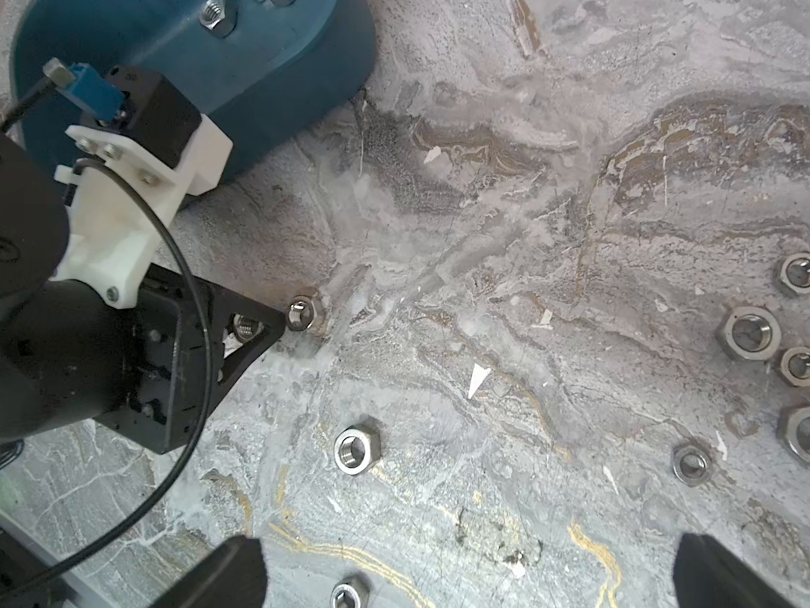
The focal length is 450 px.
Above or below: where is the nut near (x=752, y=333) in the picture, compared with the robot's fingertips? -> above
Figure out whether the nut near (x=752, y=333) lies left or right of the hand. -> right
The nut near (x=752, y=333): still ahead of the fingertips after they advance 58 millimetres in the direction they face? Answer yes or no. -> yes
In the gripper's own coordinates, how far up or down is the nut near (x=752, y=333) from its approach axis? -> down 25 millimetres
